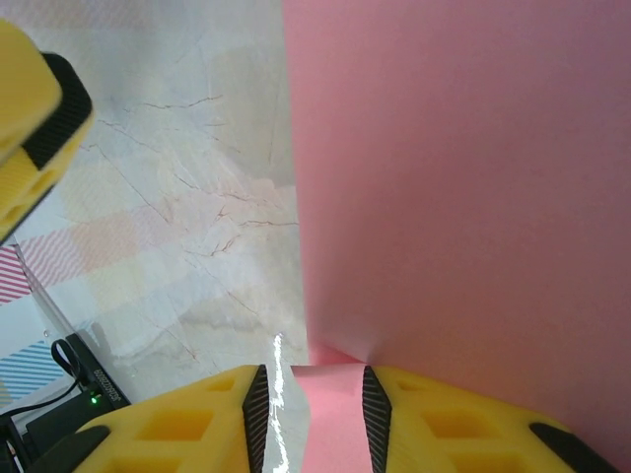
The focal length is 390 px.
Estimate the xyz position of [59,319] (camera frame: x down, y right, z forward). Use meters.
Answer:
(0.096, -0.295, 0.450)

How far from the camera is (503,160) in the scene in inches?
2.19

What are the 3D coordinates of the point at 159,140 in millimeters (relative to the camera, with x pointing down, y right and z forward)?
(-32, -50, 127)

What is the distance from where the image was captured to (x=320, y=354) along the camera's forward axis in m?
0.104

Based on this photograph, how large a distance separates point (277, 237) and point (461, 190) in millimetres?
51

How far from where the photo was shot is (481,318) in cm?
6.7

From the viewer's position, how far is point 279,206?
0.312ft

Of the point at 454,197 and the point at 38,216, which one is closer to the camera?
the point at 454,197

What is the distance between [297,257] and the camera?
0.319ft

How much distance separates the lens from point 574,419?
0.062 m

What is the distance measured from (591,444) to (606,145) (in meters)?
0.047

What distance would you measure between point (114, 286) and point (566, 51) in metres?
0.241

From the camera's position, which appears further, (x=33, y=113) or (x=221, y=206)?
(x=221, y=206)

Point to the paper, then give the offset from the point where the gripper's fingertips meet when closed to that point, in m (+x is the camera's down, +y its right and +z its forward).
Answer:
(463, 177), offset (-0.044, 0.022, -0.032)

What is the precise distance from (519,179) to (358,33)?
0.035 meters

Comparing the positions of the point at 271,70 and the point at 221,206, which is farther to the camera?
the point at 221,206

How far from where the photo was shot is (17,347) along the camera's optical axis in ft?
1.863

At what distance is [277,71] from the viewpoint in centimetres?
8.0
